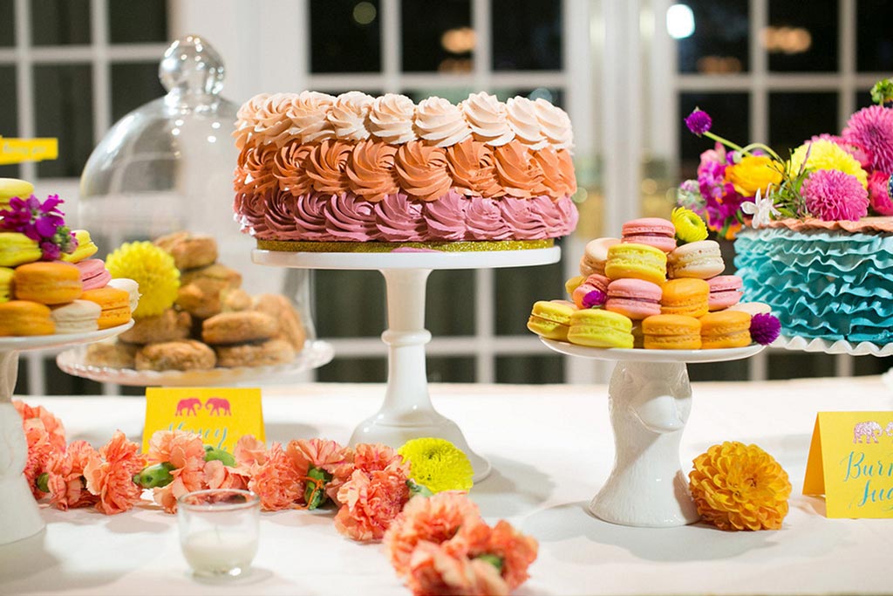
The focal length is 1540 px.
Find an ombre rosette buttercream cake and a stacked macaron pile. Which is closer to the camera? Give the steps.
Ombre rosette buttercream cake: pixel (403, 172), depth ≈ 116.8 cm
Stacked macaron pile: pixel (652, 296), depth ≈ 105.6 cm
Comparison: 105.6 < 116.8
Closer to the camera: stacked macaron pile
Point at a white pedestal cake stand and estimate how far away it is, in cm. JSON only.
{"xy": [410, 332], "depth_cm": 128.3}
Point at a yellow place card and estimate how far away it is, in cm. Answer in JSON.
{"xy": [205, 414], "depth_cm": 125.7}
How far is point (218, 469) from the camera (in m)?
1.143
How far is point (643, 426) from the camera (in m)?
1.102
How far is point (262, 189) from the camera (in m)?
1.208
